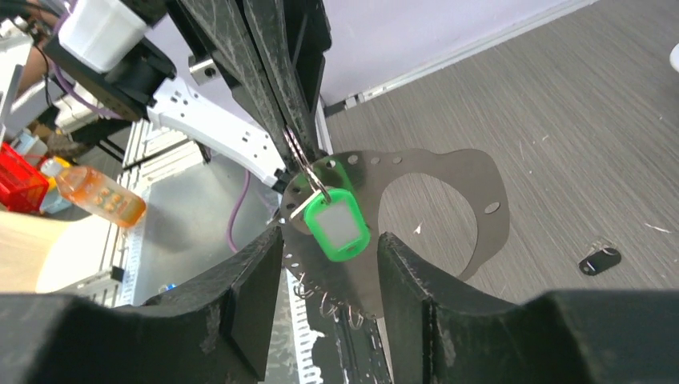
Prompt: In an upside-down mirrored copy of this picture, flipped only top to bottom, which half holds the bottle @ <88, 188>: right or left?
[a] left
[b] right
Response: a

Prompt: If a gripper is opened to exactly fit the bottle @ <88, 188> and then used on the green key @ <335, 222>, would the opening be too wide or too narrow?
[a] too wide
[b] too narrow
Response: a

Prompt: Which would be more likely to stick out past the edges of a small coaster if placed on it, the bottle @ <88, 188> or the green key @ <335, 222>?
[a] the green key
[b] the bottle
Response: b

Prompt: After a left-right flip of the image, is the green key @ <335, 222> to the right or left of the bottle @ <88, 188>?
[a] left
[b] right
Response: a

